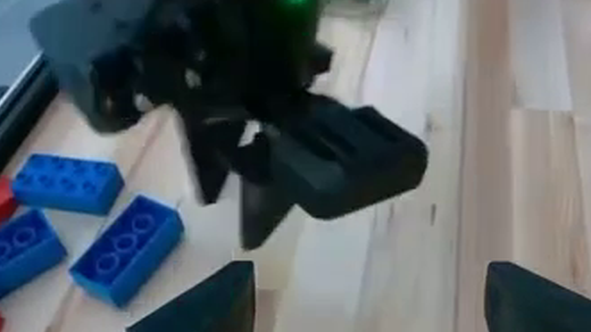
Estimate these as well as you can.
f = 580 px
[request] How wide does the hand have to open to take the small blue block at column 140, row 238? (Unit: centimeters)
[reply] 4.0 centimeters, roughly.
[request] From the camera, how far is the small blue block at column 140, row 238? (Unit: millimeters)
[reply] Somewhere near 345 millimeters.
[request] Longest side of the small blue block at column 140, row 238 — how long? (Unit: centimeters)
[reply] It's about 6.7 centimeters long.
